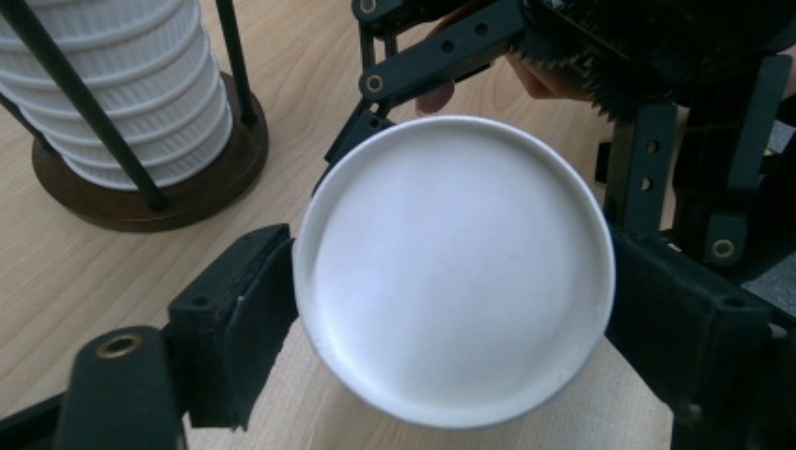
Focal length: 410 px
- the dark round holder near 117,210 camera depth: 18.1 cm.
- width across the paper cup near 455,255: 5.4 cm.
- nearer to lens (the dark rod holder near 25,32 / the paper cup near 455,255): The paper cup.
- estimated 3D distance, the paper cup near 455,255 to the dark rod holder near 25,32: 12.8 cm.
